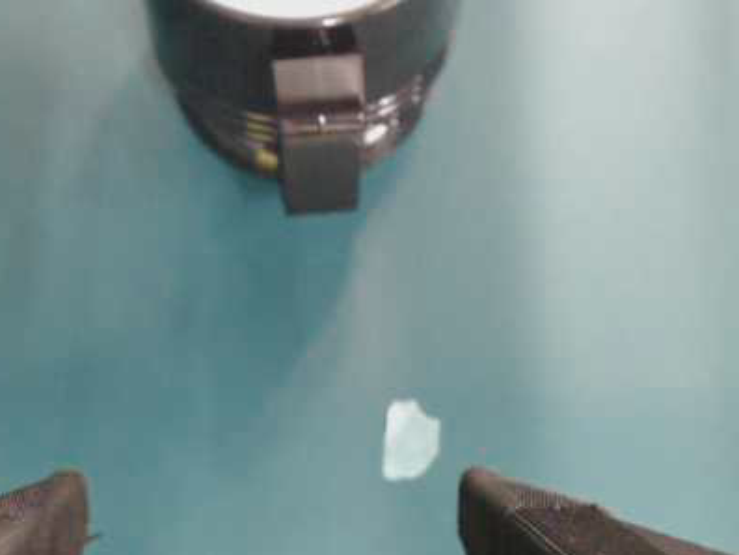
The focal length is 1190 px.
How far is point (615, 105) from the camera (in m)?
0.292
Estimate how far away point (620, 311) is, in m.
0.276
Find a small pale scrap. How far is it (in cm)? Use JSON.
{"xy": [412, 433], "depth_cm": 26.8}
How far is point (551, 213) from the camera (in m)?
0.284
